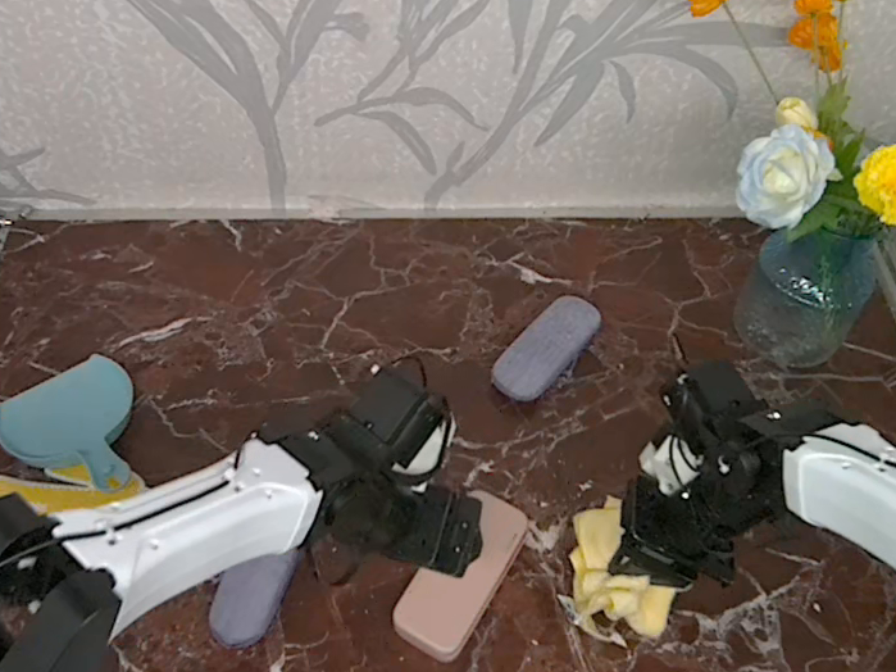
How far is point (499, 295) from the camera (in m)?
1.154
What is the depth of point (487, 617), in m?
0.896
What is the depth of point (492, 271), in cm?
118.1
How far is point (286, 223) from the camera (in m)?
1.222
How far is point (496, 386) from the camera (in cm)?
104.7
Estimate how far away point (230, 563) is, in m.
0.561
